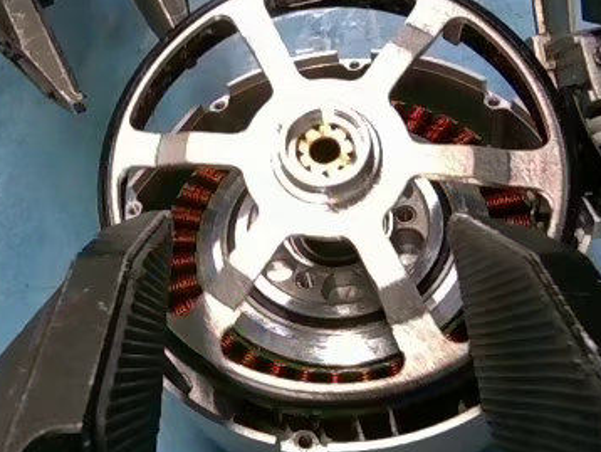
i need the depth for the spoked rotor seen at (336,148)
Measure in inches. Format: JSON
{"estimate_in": 4.5}
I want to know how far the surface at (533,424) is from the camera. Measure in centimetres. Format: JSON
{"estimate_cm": 8.1}
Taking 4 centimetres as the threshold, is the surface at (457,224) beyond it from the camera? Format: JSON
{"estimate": true}
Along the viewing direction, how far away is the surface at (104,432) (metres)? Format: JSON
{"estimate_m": 0.063}
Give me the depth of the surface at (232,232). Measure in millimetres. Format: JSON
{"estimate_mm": 138}
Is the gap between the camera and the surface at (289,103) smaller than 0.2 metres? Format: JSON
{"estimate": true}
